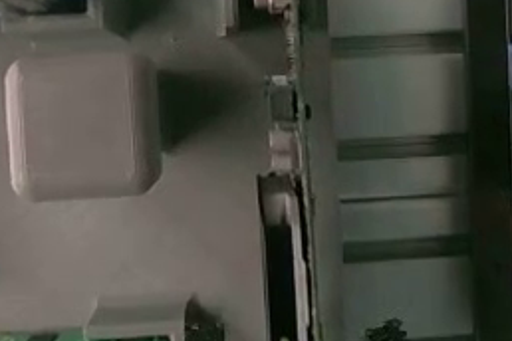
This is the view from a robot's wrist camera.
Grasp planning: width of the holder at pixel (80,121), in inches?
I'd say 1.2 in.
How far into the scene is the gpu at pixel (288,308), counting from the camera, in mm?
It's 221 mm away.
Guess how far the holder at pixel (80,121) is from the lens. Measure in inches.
It's 6.1 in away.
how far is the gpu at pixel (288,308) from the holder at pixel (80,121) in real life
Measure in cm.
It's about 9.6 cm.
